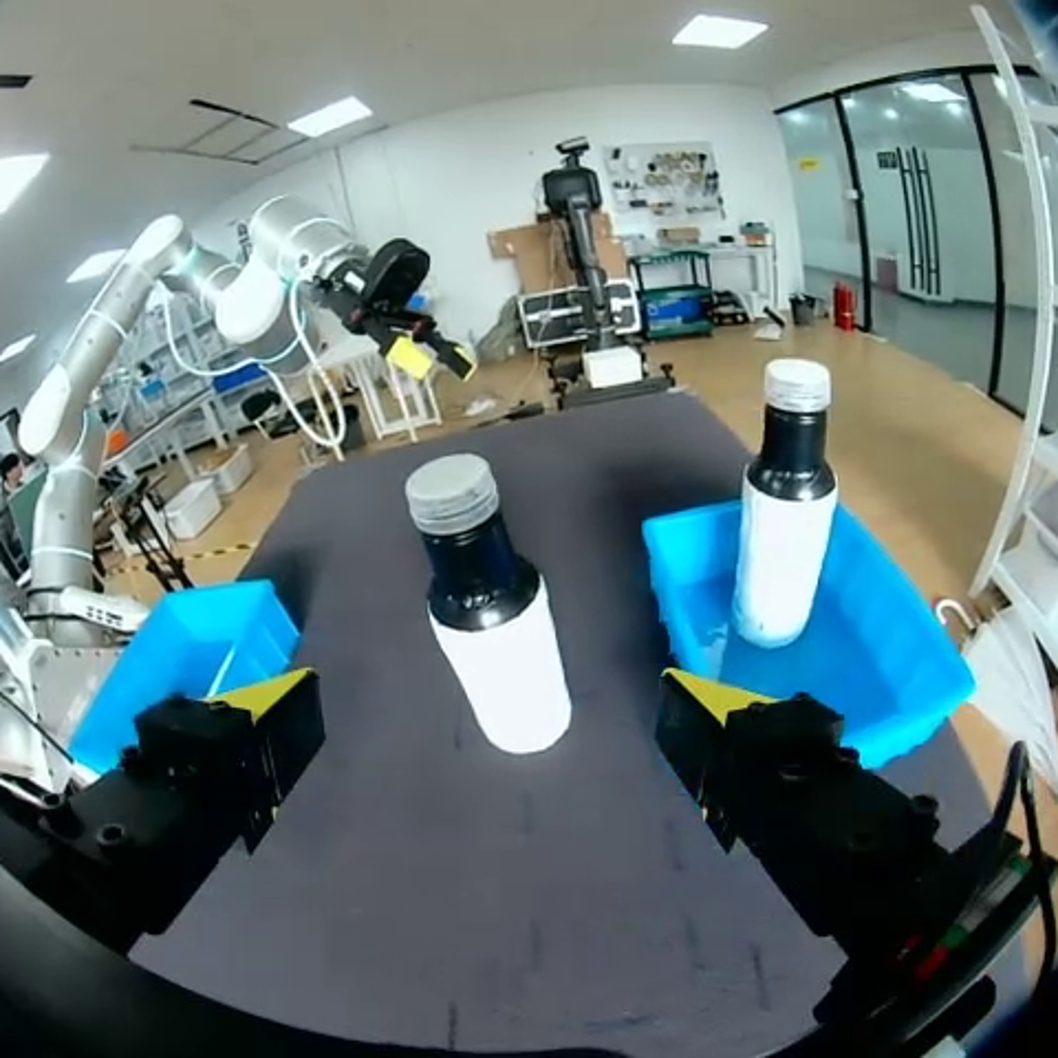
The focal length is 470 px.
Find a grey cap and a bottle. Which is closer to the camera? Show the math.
Grey cap: pixel (450, 490), depth ≈ 19.5 cm
Bottle: pixel (787, 490), depth ≈ 23.3 cm
Comparison: 19.5 < 23.3
Closer to the camera: grey cap
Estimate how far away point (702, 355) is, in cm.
311.6
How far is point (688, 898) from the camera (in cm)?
17.8
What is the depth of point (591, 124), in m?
3.031
